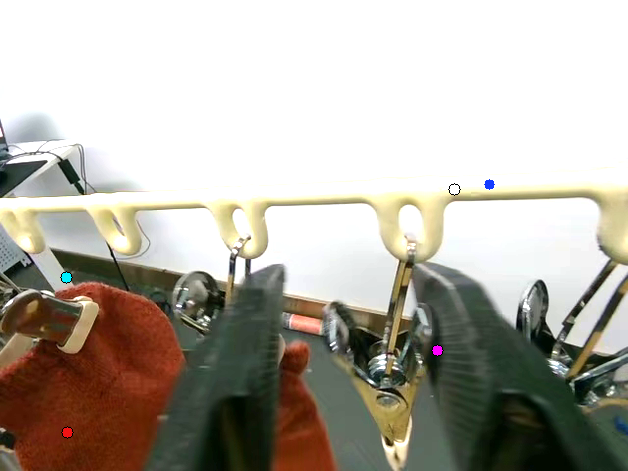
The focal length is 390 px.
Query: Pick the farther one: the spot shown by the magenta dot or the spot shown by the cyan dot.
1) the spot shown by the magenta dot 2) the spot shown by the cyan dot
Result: 2
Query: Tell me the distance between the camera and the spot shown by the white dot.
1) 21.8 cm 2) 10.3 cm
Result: 2
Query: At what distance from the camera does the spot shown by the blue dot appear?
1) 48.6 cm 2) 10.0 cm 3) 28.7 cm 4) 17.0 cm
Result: 2
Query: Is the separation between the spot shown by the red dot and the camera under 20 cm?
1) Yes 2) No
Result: 1
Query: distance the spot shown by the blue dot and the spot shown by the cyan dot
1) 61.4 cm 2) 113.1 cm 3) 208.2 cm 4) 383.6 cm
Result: 2
